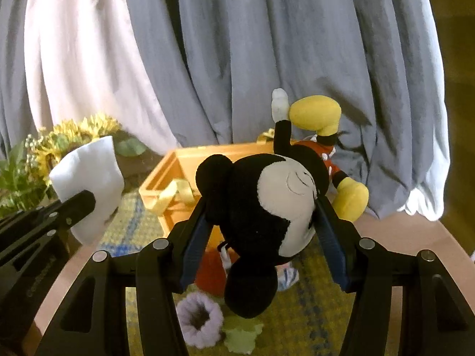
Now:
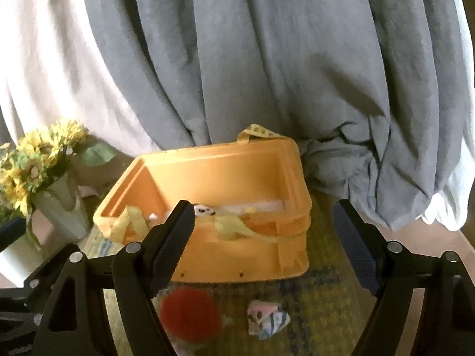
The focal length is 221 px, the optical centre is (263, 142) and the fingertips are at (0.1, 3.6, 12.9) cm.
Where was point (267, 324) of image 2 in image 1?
[282, 278]
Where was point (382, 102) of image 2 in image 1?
[369, 114]
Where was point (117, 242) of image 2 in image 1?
[158, 213]
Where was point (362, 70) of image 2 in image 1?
[354, 90]
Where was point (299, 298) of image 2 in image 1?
[306, 264]
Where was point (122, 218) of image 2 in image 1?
[168, 189]
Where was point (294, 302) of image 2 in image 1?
[302, 266]
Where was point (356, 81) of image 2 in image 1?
[349, 98]
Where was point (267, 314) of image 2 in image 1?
[282, 269]
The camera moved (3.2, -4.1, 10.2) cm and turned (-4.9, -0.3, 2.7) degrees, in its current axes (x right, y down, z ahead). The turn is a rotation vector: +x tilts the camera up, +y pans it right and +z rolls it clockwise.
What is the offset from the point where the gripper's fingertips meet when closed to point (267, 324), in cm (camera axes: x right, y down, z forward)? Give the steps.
Same point in image 1: (282, 278)
Lens distortion: too large to triangulate
Depth ≈ 19.4 cm
Right of the camera ≈ 0.5 cm
Down from the camera ≈ 21.4 cm
Offset = (right, down, depth) − fingertips = (0.5, 21.4, 19.4) − (0.1, 3.6, 12.9) = (0.4, 17.8, 6.5) cm
Between the fingers? no
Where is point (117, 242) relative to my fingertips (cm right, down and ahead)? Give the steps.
Same point in image 1: (158, 213)
Lens distortion: too large to triangulate
Depth ≈ 22.8 cm
Right of the camera ≈ -19.7 cm
Down from the camera ≈ 13.5 cm
Offset = (right, down, depth) − fingertips = (-19.7, 13.5, 22.8) − (0.1, 3.6, 12.9) = (-19.8, 9.9, 9.9) cm
Between the fingers? no
